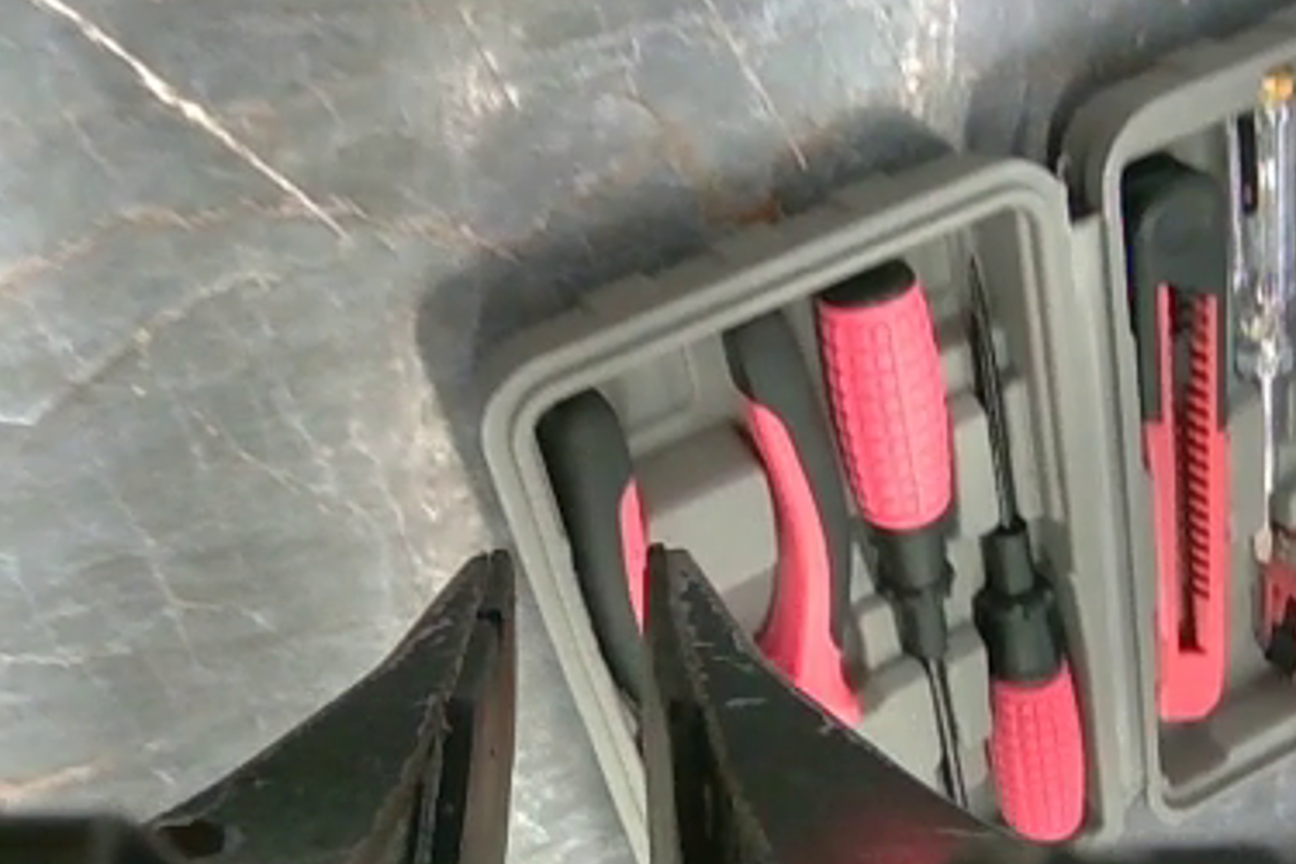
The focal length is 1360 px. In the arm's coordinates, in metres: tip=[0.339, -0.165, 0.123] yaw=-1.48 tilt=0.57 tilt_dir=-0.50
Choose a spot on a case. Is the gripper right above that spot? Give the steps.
Case: pixel (1045, 236)
Going straight down, the gripper lands at: (372, 300)
Error right in the picture ≈ 0.124 m
Error up in the picture ≈ 0.007 m
Picture right, in the arm's axes = (cos(yaw), sin(yaw)) = (cos(-1.48), sin(-1.48)) = (0.091, -0.996)
Picture up, in the arm's axes = (-sin(yaw), cos(yaw)) = (0.996, 0.091)
Move = error right × picture right + error up × picture up = 0.124 × (0.091, -0.996) + 0.007 × (0.996, 0.091) = (0.018, -0.123) m
Goal = tip + move = (0.339, -0.165) + (0.018, -0.123) = (0.357, -0.288) m
Distance to move = √(0.018² + (-0.123)²) = 0.124 m
Lined up (within 0.02 m)? 0.124 ≥ 0.02, so no
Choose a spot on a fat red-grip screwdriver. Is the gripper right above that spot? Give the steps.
Fat red-grip screwdriver: pixel (876, 326)
Going straight down, the gripper lands at: (372, 300)
Error right in the picture ≈ 0.091 m
Error up in the picture ≈ -0.008 m
Picture right, in the arm's axes = (cos(yaw), sin(yaw)) = (cos(-1.48), sin(-1.48)) = (0.091, -0.996)
Picture up, in the arm's axes = (-sin(yaw), cos(yaw)) = (0.996, 0.091)
Move = error right × picture right + error up × picture up = 0.091 × (0.091, -0.996) + (-0.008) × (0.996, 0.091) = (0.000, -0.091) m
Goal = tip + move = (0.339, -0.165) + (0.000, -0.091) = (0.339, -0.256) m
Distance to move = √(0.000² + (-0.091)²) = 0.091 m
Lined up (within 0.02 m)? 0.091 ≥ 0.02, so no
